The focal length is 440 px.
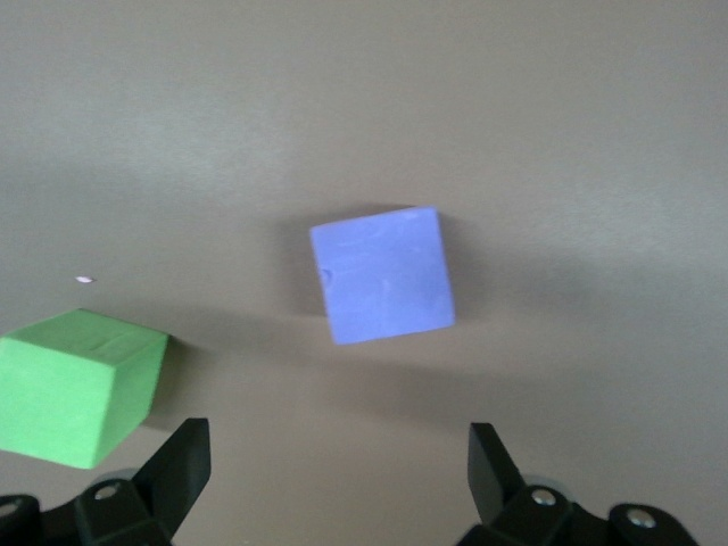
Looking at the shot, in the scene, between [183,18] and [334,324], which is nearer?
[334,324]

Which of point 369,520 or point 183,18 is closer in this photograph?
point 183,18

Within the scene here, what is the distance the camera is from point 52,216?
0.867ft

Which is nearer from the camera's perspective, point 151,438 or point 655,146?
point 655,146

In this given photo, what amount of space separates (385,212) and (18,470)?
29.4cm

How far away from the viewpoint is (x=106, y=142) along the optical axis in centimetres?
25.8

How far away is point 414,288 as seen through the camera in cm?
21.1

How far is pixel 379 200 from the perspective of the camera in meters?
0.262

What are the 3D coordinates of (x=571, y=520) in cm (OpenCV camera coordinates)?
(4.6, 5.5, 9.9)

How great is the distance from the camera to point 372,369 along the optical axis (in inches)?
10.91

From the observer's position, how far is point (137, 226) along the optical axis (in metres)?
0.265

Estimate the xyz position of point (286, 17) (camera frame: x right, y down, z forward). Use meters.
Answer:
(-0.046, -0.147, 0.247)

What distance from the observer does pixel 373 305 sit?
0.698 feet

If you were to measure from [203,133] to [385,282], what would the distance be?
143 mm

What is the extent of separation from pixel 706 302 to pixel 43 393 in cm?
37.7

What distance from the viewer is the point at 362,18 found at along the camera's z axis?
9.72 inches

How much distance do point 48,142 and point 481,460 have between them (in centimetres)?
28.9
